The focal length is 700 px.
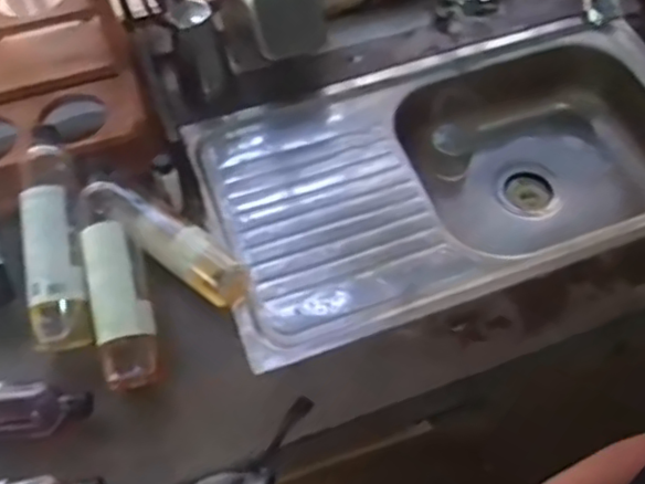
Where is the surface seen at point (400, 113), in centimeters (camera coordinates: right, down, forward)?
(12.5, -20.5, 112.8)

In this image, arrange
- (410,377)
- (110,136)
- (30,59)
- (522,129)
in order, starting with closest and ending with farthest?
(410,377)
(110,136)
(30,59)
(522,129)

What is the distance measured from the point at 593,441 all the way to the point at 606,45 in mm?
641

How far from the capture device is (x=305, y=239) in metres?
0.999

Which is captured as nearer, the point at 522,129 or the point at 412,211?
the point at 412,211

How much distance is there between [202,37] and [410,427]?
2.054 ft

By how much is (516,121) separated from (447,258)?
411 mm

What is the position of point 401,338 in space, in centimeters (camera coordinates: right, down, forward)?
(9.6, 11.8, 85.1)

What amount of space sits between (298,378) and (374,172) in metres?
0.350

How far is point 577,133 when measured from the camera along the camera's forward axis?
4.018 feet

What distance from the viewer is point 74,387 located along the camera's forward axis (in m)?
0.862

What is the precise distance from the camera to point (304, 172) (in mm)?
1107

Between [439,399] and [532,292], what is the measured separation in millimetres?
182

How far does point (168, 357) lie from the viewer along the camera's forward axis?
83.2cm

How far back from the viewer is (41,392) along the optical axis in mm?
793

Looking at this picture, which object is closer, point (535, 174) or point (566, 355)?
point (566, 355)

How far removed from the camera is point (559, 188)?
1143 millimetres

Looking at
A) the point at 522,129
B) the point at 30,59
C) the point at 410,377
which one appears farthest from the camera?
the point at 522,129

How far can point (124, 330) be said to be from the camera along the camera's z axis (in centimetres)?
81.1

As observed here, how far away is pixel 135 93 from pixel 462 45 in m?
0.547

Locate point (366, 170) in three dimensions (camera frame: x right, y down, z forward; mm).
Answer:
(66, -107, 1062)

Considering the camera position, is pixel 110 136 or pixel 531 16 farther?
pixel 531 16

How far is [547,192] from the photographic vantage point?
3.770 feet
